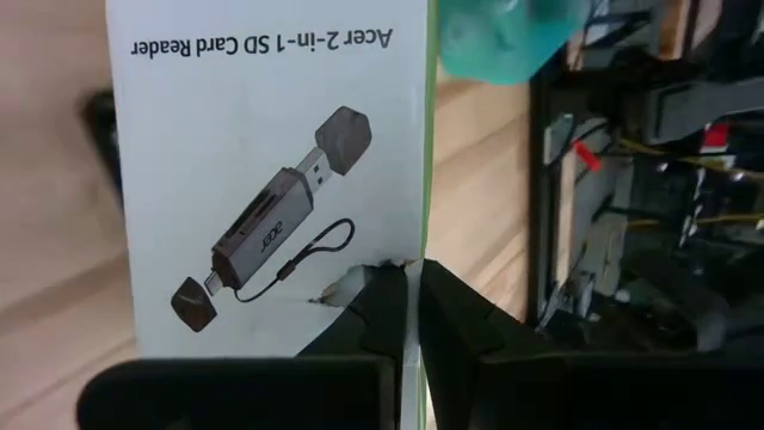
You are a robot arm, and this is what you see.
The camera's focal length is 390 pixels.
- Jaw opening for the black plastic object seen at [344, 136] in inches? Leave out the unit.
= 0.5
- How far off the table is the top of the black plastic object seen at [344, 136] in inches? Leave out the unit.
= 5.5
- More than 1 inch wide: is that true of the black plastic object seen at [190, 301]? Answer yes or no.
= No.
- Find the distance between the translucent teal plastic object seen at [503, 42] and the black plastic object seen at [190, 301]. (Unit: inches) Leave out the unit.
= 11.1
